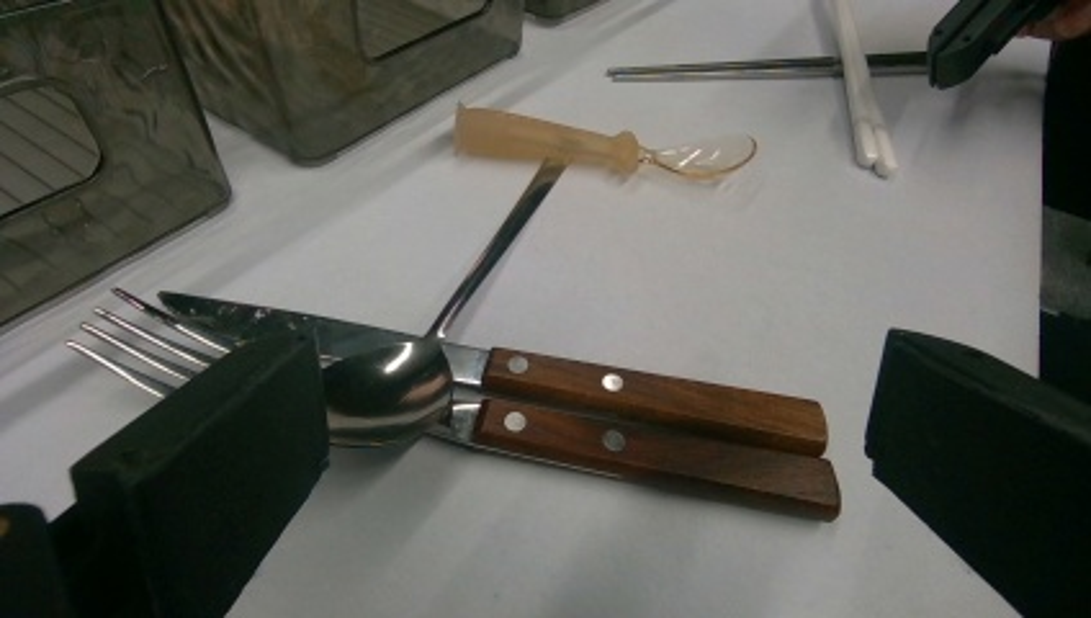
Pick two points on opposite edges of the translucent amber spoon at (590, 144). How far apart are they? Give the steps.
Physical size ≈ 13.5 cm
Opposite edges: (457, 131), (746, 160)
Apparent size = √((746 − 457)² + (160 − 131)²) = 290 px
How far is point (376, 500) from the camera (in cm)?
14.3
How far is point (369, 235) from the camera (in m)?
0.204
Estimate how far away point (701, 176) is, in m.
0.250
